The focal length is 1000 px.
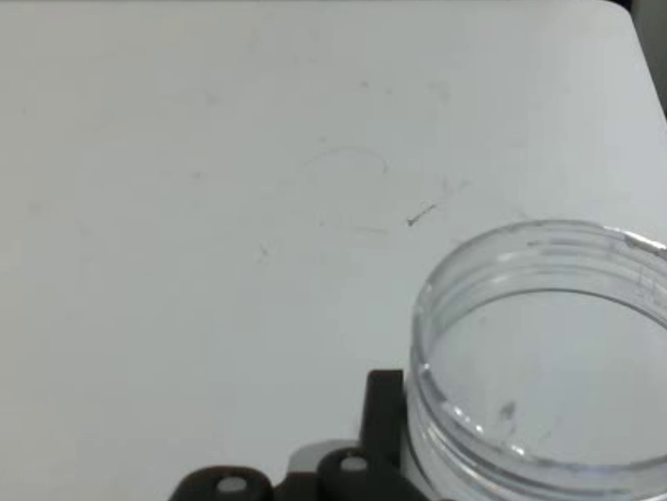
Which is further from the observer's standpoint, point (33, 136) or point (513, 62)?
point (513, 62)

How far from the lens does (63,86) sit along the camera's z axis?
2.130 feet

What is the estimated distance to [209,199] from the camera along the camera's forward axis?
544 mm

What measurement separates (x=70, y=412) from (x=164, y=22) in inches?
14.56

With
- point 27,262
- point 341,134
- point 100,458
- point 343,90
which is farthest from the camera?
point 343,90

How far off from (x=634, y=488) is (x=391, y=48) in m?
0.543

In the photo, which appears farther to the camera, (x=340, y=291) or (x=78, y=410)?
(x=340, y=291)

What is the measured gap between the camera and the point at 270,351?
17.59 inches

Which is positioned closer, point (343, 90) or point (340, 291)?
point (340, 291)

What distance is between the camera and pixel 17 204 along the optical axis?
550mm

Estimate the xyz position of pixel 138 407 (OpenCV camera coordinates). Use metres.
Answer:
(-0.082, 0.066, 0.425)

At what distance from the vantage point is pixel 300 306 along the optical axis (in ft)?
1.541

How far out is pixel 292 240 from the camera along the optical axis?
0.511 m

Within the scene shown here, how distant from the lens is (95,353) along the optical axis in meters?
0.454

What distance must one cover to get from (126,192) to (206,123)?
78 millimetres

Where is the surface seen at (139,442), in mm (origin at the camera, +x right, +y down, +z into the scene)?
(-78, 78, 409)

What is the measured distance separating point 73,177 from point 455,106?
0.740 ft

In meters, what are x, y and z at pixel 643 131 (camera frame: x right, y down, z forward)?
(0.179, -0.069, 0.576)

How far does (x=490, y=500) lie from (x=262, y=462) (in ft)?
0.803

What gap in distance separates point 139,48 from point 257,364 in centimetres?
32.2

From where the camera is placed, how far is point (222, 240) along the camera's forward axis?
51.4 cm

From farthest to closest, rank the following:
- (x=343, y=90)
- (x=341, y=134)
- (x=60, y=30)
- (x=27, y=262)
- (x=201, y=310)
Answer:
(x=60, y=30) → (x=343, y=90) → (x=341, y=134) → (x=27, y=262) → (x=201, y=310)

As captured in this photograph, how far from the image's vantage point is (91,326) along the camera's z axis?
46.8 centimetres
